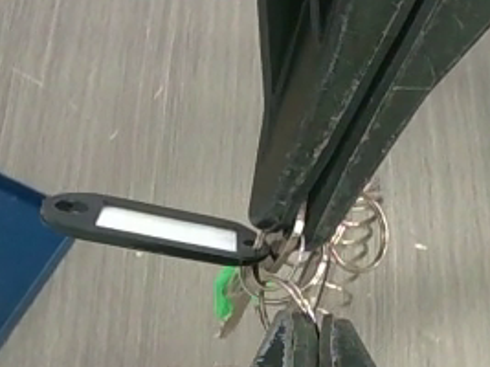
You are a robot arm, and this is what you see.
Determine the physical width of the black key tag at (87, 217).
The real width of the black key tag at (87, 217) is roughly 0.010 m.
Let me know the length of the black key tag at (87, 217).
Judging from the image, the black key tag at (87, 217) is about 0.048 m long.
